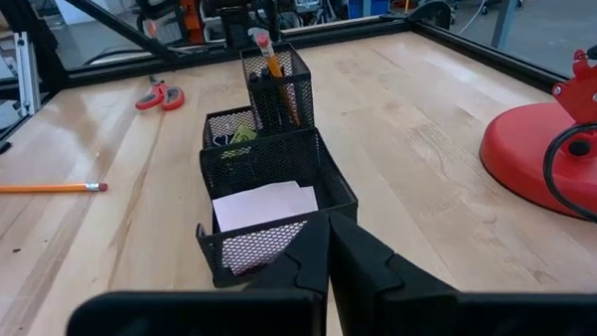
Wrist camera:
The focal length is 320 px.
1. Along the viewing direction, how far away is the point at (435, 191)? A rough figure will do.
28cm.
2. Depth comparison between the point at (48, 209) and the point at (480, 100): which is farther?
The point at (480, 100).
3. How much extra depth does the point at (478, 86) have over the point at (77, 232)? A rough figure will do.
15cm.
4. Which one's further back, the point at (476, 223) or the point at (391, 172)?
The point at (391, 172).
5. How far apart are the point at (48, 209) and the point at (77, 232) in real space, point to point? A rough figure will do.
6cm.
